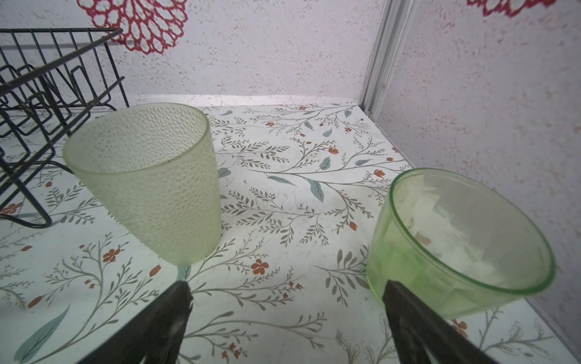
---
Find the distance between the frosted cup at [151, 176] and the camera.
10.8 centimetres

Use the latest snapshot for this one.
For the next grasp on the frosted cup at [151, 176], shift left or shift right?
Left

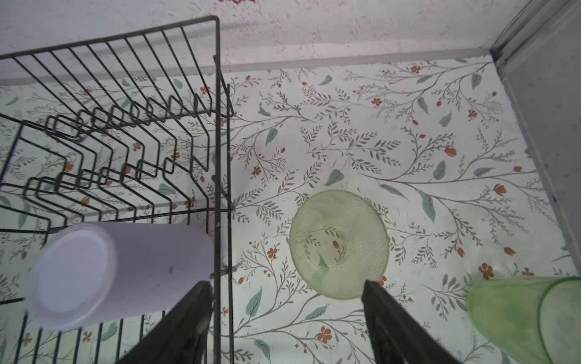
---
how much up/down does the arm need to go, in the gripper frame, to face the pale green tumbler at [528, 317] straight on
Down 8.2 centimetres

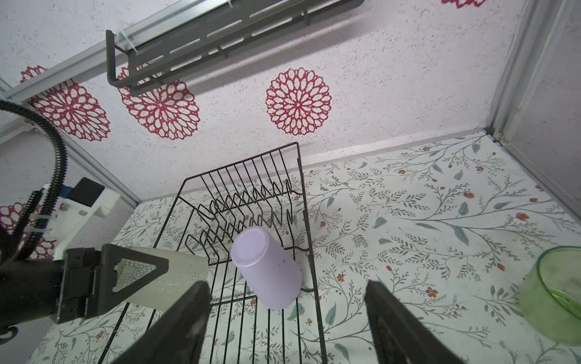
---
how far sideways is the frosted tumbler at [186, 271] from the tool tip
Left 15.7 centimetres

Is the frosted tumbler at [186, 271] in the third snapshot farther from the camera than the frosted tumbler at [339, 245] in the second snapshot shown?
Yes

